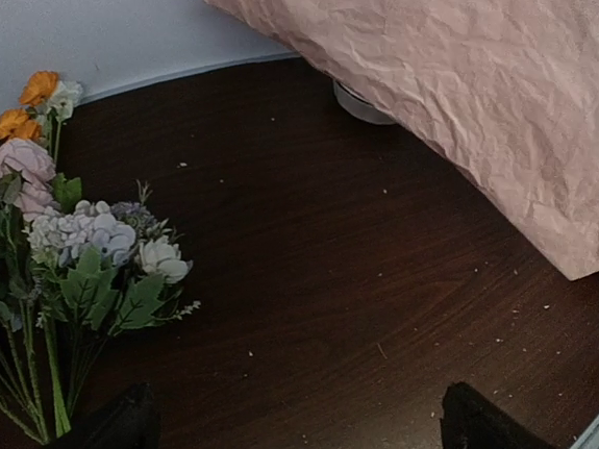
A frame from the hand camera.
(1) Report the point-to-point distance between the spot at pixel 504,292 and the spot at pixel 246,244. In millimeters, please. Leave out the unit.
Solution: 319
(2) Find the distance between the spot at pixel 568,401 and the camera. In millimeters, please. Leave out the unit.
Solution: 315
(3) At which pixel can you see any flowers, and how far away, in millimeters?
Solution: 80,268, 232 millimetres
